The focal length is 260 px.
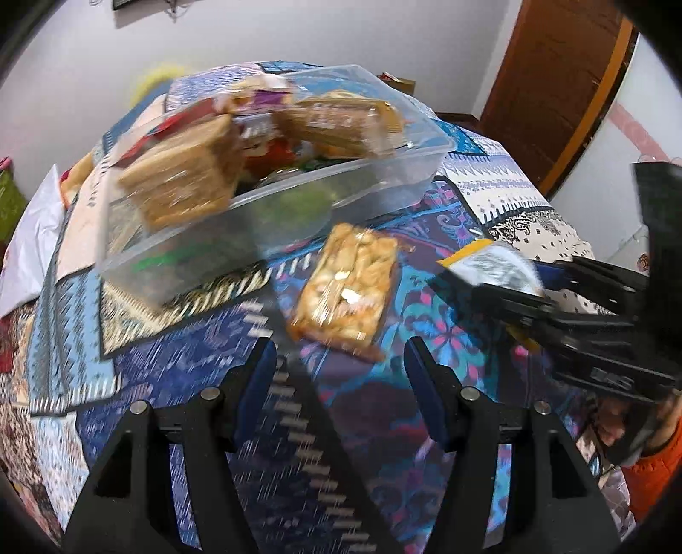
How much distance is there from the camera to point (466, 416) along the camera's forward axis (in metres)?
0.066

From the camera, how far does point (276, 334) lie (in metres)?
0.159

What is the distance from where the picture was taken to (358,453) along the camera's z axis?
119 mm

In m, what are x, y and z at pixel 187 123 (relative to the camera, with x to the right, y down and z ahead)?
(-0.100, -0.098, 0.127)

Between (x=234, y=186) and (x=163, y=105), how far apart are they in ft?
1.090

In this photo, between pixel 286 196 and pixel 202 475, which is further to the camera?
pixel 286 196

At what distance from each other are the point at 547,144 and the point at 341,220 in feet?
6.185

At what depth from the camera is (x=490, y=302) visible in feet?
0.426

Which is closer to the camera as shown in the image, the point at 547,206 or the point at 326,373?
the point at 326,373

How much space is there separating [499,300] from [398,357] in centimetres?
6.9

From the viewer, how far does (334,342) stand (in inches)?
5.61

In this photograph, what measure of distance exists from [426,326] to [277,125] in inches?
7.40

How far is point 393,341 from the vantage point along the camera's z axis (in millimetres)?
159

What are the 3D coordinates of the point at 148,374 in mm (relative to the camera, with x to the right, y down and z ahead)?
(-136, 70, 138)

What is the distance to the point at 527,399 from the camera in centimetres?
13.3

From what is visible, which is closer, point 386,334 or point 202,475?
point 202,475

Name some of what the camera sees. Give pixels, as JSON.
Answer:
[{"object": "clear plastic bin", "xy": [383, 179]}, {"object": "brown door", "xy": [554, 85]}, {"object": "white pillow", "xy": [25, 243]}]

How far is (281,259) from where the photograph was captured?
18.9cm
